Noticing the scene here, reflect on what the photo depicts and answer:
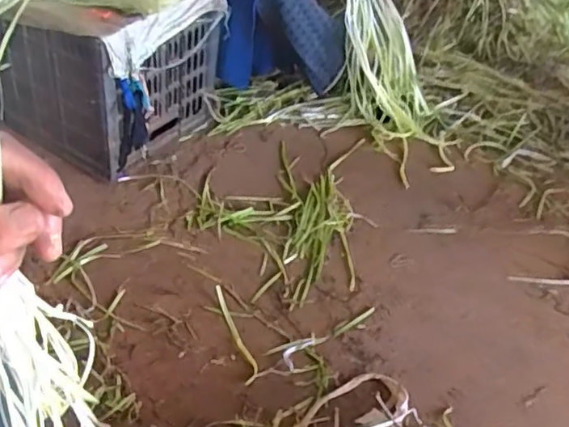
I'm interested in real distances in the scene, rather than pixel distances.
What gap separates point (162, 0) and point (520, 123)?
869 mm

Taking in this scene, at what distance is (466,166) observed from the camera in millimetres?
1390

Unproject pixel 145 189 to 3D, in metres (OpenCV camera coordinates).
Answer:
(-0.274, -0.047, 1.170)

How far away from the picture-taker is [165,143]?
4.153ft

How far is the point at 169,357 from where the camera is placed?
882 millimetres

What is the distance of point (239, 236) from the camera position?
1.104m

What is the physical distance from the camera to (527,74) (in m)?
1.680

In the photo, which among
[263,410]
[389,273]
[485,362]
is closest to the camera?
[263,410]

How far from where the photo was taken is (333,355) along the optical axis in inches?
36.83

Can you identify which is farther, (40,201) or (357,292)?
(357,292)

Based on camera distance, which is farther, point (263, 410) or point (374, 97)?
point (374, 97)

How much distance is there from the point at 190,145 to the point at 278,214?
26.9cm

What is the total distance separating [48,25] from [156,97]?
22.6cm

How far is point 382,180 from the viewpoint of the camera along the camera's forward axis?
131.7 centimetres

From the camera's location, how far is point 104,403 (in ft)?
2.630

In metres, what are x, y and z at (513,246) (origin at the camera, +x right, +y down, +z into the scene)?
(0.419, 0.067, 1.200)

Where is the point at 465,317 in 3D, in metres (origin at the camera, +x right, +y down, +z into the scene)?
(0.292, 0.174, 1.029)

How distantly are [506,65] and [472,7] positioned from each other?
0.171m

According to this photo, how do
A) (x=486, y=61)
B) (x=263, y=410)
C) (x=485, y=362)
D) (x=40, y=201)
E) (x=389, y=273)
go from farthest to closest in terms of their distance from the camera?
1. (x=486, y=61)
2. (x=389, y=273)
3. (x=485, y=362)
4. (x=263, y=410)
5. (x=40, y=201)

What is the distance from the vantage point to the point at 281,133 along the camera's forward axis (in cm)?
136.7

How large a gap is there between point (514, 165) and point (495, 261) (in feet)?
1.098

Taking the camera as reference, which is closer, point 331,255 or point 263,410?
point 263,410

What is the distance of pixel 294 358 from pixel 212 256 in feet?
0.815
